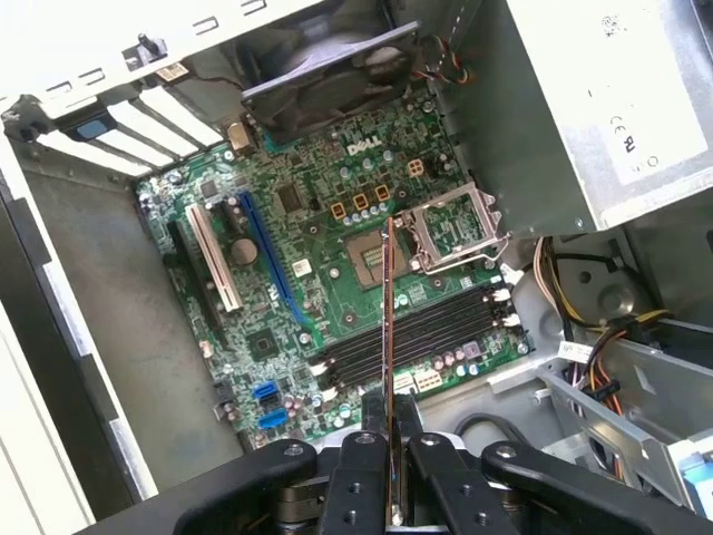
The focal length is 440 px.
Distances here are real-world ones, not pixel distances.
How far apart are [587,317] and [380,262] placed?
0.579ft

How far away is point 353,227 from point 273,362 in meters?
0.125

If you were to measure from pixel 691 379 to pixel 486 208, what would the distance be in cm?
16.1

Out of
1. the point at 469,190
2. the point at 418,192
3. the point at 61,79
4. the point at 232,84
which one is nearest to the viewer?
the point at 61,79

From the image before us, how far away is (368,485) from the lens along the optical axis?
0.299ft

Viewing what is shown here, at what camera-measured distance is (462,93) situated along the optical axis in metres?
0.300

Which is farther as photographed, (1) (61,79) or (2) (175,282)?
(2) (175,282)

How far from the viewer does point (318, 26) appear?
200 mm

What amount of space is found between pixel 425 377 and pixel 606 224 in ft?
0.606

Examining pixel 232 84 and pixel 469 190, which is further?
pixel 469 190

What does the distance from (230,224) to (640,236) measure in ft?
1.039

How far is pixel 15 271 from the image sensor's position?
0.630 feet

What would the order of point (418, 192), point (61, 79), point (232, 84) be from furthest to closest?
1. point (418, 192)
2. point (232, 84)
3. point (61, 79)

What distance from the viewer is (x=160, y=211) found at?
0.348 m

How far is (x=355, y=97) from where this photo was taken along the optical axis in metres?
0.263

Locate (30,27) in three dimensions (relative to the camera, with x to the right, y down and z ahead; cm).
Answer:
(-13.5, -10.1, 18.0)

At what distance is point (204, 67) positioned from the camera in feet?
0.695

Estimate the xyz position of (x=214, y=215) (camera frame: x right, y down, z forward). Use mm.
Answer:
(-112, -44, 346)

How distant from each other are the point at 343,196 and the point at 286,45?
5.93 inches

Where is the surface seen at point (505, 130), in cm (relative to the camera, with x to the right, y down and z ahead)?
(8.7, -8.3, 25.9)

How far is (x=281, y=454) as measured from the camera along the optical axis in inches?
4.22

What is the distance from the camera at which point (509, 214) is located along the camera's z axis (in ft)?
1.005

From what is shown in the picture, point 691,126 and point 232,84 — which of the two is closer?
point 691,126
